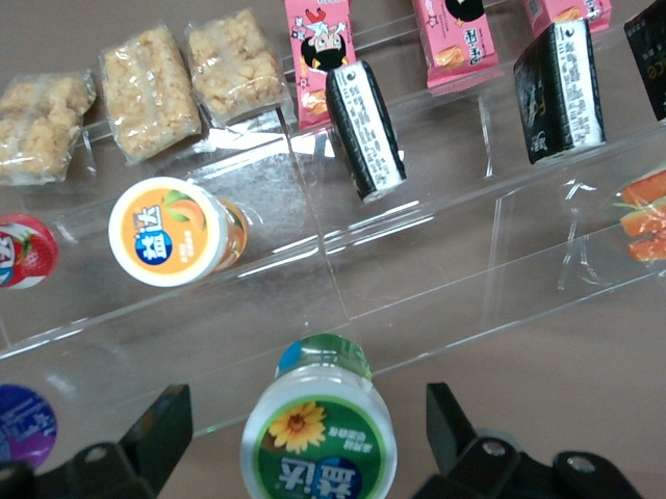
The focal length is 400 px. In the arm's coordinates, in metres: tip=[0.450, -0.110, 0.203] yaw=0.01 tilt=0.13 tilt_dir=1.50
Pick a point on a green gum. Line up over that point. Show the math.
Green gum: at (318, 442)
Where the gripper would land: (312, 387)
Error right in the image: about 0.003 m
Error up in the image: about -0.012 m
Image right, in the arm's axes = (cos(yaw), sin(yaw)) = (cos(0.01), sin(0.01)) = (1.000, 0.010)
Image up, in the arm's axes = (-sin(yaw), cos(yaw)) = (-0.010, 1.000)
Move = error right * image right + error up * image up = 0.003 * (1.000, 0.010) + (-0.012) * (-0.010, 1.000) = (0.003, -0.012) m
Goal = tip + move = (0.450, -0.110) + (0.003, -0.012) = (0.453, -0.122) m
Distance to move = sqrt(0.003^2 + (-0.012)^2) = 0.012 m
Lined up to begin with (within 0.02 m)? 0.012 < 0.02, so yes
